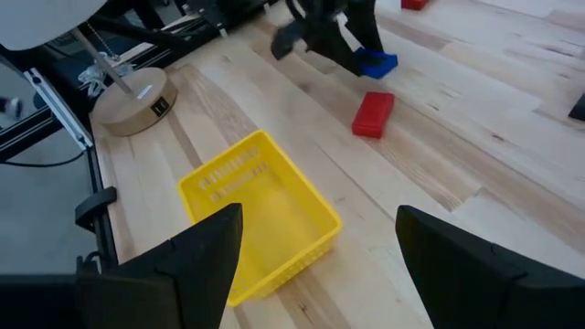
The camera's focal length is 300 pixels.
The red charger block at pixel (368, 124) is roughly 3.6 cm across.
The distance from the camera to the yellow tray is 36.1 cm.
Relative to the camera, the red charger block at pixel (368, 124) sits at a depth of 35.1 cm.
